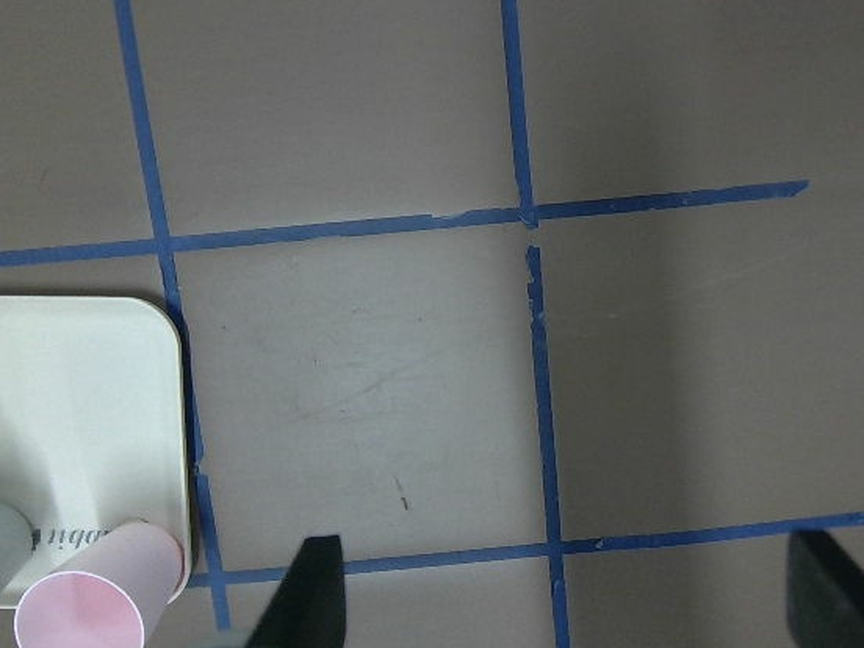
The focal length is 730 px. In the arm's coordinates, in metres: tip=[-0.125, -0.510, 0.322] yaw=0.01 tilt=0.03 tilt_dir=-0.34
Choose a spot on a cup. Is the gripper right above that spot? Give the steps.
Cup: pixel (99, 604)
Spot straight below the gripper: (513, 313)
Error right in the picture ~ -0.265 m
Error up in the picture ~ -0.168 m
Picture right, in the arm's axes = (cos(yaw), sin(yaw)) = (cos(0.01), sin(0.01)) = (1.000, 0.010)
Picture up, in the arm's axes = (-sin(yaw), cos(yaw)) = (-0.010, 1.000)
Move = error right * picture right + error up * picture up = -0.265 * (1.000, 0.010) + (-0.168) * (-0.010, 1.000) = (-0.263, -0.171) m
Target = tip + move = (-0.125, -0.510) + (-0.263, -0.171) = (-0.388, -0.681) m
Length of the move = sqrt((-0.263)**2 + (-0.171)**2) = 0.314 m
Lined up (within 0.02 m)? 0.314 >= 0.02, so no
